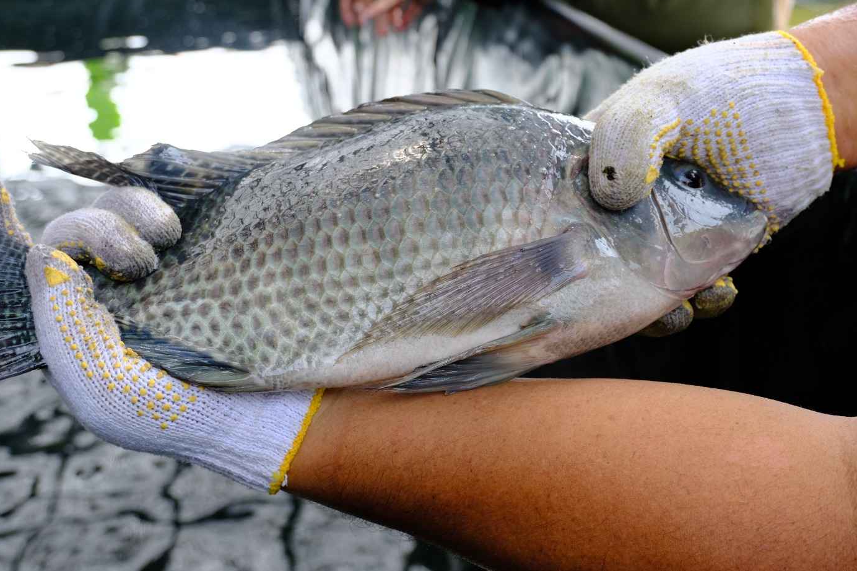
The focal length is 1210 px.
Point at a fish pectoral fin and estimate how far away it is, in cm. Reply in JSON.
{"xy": [489, 288], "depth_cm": 47.6}
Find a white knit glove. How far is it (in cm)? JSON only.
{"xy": [116, 367], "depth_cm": 48.3}
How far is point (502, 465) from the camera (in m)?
0.48
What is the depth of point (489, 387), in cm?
50.5
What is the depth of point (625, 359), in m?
0.70
